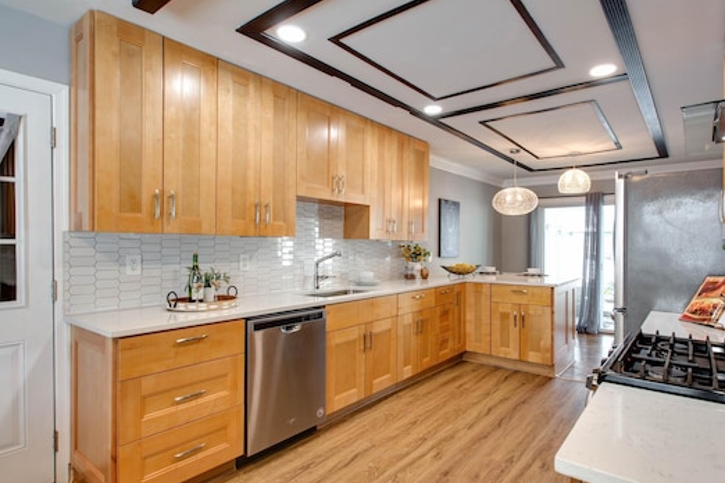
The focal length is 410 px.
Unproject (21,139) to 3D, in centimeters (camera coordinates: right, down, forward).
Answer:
(-169, -51, 219)

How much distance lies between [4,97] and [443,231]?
417 cm

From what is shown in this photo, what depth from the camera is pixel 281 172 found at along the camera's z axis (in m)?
2.87

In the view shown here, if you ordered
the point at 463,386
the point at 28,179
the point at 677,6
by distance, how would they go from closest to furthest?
the point at 677,6
the point at 28,179
the point at 463,386

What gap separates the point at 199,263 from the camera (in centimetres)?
277

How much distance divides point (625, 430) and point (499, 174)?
5.68 meters

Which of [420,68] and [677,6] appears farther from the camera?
[420,68]

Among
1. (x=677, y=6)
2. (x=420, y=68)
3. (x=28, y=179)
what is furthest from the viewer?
(x=420, y=68)

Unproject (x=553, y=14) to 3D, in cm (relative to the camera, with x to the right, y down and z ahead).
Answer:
(93, -110, 196)

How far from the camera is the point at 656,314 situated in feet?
7.02

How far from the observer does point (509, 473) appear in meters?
2.24

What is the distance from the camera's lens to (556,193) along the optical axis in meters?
6.03

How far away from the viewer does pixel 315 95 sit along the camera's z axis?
3089 mm

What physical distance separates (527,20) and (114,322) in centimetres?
247

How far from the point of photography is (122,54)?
216 cm

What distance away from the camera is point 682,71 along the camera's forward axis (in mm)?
2494

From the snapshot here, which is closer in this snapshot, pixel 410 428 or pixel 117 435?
pixel 117 435

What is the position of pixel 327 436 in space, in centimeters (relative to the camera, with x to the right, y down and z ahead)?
(-23, 128, 273)

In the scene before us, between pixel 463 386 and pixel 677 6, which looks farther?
pixel 463 386

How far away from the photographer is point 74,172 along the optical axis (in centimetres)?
223

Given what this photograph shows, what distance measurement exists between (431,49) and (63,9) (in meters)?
1.85

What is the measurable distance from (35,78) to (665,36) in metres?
3.25

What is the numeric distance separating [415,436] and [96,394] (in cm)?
183
